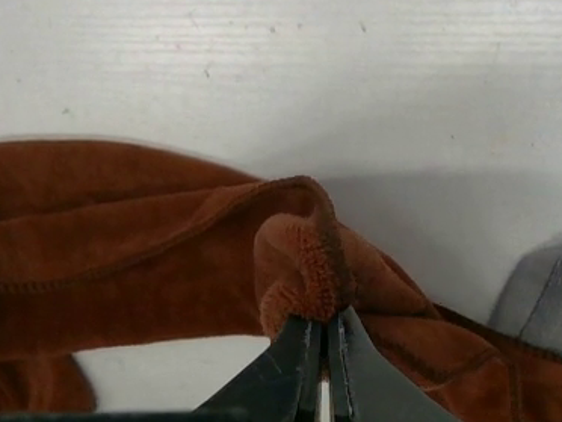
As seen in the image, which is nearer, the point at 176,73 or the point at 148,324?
the point at 176,73

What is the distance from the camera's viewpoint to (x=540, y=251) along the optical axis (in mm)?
268

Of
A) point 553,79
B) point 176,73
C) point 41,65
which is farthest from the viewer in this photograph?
point 41,65

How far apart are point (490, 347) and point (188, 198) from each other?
16.5cm

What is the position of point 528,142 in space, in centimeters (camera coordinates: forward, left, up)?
(26.0, -11.1, 3.1)

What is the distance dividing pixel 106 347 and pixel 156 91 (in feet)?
0.488

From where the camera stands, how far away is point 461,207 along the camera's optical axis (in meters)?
0.276

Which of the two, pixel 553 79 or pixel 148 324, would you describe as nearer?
pixel 553 79

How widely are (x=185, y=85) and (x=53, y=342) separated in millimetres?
169

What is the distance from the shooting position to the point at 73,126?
1.097ft

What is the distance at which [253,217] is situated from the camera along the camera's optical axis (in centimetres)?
29.6

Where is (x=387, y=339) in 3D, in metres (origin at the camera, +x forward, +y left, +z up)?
(0.245, -0.045, -0.054)

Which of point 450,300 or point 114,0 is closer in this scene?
point 450,300

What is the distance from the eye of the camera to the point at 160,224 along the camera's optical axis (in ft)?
1.029

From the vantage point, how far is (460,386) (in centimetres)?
26.3

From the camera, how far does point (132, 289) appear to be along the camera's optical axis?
0.332 metres

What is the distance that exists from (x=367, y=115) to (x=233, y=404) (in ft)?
0.715

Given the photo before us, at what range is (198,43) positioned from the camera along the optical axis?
30.1 centimetres

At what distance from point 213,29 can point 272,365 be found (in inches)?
9.14

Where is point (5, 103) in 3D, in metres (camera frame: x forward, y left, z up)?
(0.345, 0.153, 0.059)

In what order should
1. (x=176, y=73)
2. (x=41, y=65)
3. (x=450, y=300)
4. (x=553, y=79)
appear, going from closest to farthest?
(x=553, y=79) < (x=450, y=300) < (x=176, y=73) < (x=41, y=65)

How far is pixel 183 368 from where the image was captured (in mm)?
347

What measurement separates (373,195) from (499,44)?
0.291ft
